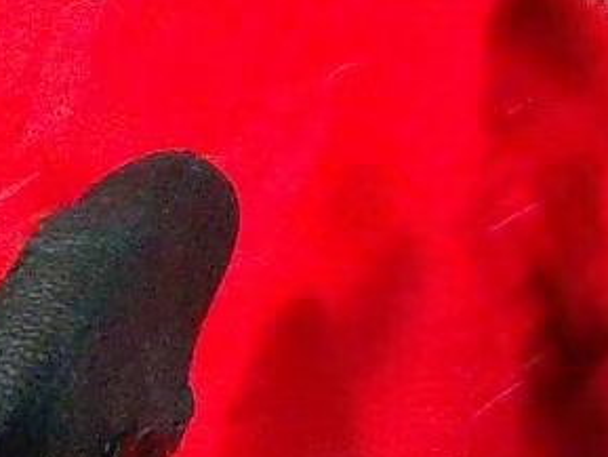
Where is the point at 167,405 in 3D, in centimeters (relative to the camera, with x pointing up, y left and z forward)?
(-1.7, 1.3, 8.7)

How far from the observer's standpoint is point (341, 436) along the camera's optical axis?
139 millimetres

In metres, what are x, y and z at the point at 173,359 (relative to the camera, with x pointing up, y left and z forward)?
(-0.012, 0.012, 0.088)

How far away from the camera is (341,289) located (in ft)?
0.494

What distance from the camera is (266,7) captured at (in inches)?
7.82

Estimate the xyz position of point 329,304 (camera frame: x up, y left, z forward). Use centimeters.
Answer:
(-1.3, -0.5, 14.9)

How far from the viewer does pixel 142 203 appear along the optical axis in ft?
0.270

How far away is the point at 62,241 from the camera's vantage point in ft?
0.253

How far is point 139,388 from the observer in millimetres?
79

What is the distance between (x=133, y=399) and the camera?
77mm

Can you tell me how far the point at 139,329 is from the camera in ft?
0.253

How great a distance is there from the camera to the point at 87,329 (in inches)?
2.69
